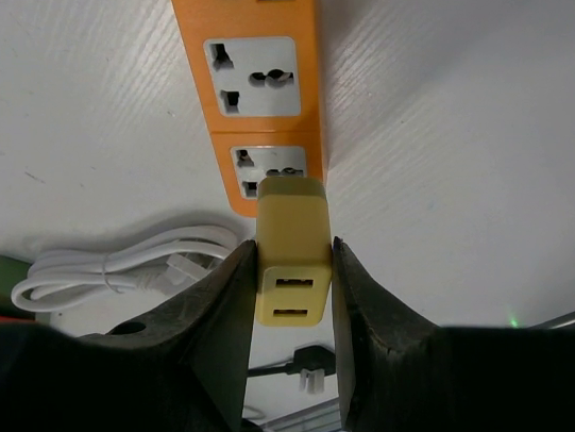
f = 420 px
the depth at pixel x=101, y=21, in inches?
I'd say 7.1 inches.
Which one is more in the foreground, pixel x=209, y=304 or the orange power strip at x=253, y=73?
pixel x=209, y=304
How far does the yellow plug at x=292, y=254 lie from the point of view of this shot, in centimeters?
It's roughly 14.2 centimeters from the lens.
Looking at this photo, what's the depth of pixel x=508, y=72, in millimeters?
Looks like 176 millimeters.
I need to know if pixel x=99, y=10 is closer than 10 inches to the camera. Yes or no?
yes
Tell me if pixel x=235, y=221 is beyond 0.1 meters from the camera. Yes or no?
yes
